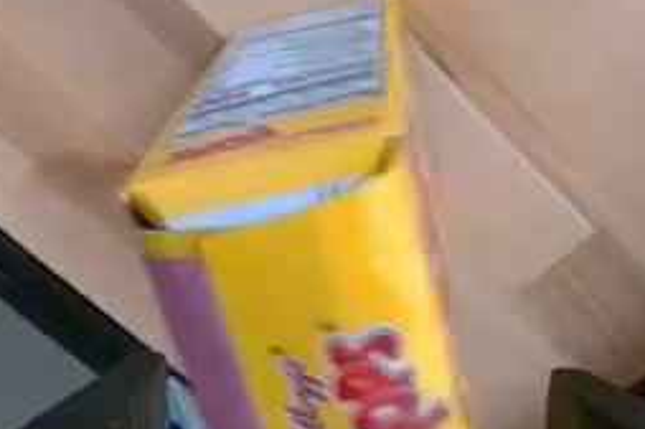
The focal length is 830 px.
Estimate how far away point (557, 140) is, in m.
0.225
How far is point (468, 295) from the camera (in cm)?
25.0
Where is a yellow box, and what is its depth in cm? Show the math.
Position in the image: (318, 290)
Edge pixels: (167, 315), (432, 268)
Size in pixels = sqrt((432 - 167)^2 + (315 - 268)^2) = 269 px
Real size ≈ 3.8 cm
Depth = focal length * real size / size in pixels = 830 * 3.8 / 269 = 11.7 cm
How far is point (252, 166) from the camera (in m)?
0.115
